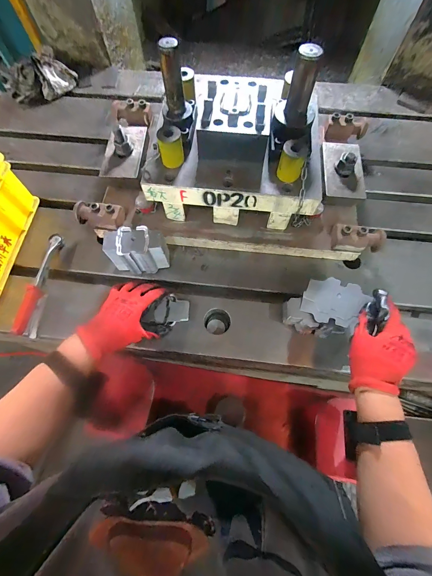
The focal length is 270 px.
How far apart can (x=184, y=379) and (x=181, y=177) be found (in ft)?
1.280

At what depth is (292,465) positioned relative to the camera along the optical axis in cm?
30.4

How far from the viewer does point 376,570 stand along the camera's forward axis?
190 mm

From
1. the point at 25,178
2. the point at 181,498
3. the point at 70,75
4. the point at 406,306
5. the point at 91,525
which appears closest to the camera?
the point at 91,525

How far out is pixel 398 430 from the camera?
0.337 metres

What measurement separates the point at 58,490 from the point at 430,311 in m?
0.671

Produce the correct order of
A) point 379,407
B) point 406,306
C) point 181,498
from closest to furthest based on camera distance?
point 181,498
point 379,407
point 406,306

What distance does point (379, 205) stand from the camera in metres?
0.626

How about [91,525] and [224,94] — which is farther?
[224,94]

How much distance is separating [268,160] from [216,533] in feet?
1.722

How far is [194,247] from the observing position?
582mm

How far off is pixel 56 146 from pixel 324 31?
170.8cm

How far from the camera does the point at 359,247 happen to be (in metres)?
0.516

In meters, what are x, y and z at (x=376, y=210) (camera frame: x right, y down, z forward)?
(0.375, -0.181, 0.623)

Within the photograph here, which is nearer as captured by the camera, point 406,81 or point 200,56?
point 406,81

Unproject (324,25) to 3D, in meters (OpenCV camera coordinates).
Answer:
(0.615, -1.484, 1.511)

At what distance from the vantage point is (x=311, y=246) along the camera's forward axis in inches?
21.68

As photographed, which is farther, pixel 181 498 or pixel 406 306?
pixel 406 306

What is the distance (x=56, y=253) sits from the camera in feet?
1.846

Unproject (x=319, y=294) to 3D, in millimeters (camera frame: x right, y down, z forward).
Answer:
(183, 11, 469)

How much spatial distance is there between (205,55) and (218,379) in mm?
1671

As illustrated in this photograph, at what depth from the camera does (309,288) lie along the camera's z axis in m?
0.479

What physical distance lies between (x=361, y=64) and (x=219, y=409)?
1.393m
